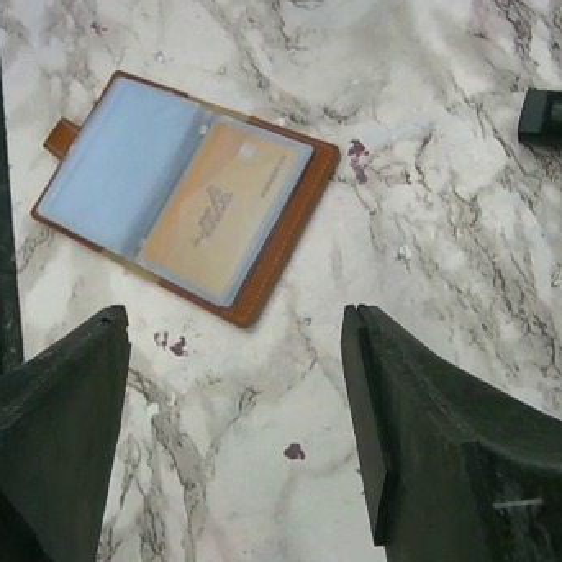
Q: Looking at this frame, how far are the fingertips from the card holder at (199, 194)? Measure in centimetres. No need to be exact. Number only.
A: 20
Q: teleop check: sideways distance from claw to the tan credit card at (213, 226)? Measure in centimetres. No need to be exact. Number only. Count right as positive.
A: -2
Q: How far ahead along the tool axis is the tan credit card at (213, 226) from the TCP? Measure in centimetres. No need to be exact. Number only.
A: 14
